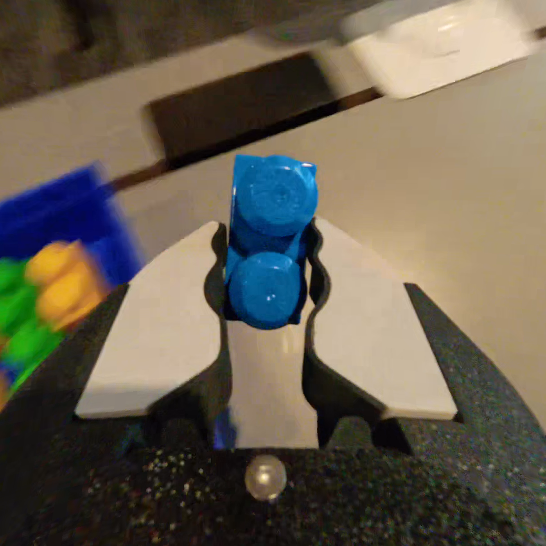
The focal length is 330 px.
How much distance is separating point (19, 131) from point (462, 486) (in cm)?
54.6

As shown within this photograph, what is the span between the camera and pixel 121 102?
0.42 meters

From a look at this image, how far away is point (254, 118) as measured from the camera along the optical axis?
41.9 centimetres

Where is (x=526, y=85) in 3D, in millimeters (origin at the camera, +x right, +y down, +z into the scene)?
(346, -257, 439)

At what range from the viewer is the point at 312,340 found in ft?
0.26

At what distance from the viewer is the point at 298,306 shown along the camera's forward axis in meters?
0.12

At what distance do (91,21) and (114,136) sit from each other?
63.19 inches

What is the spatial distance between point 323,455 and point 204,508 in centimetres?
1.9

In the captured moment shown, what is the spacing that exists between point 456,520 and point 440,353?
0.04 meters

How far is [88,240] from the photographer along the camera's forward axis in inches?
14.22

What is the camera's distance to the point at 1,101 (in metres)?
1.35

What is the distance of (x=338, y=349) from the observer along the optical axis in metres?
0.08

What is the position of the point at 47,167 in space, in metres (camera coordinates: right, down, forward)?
(-0.278, -0.132, 0.396)

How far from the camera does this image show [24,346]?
0.27 m

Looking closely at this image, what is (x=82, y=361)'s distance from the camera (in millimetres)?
72

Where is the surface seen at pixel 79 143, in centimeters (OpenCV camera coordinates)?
(-24.5, -16.5, 40.5)
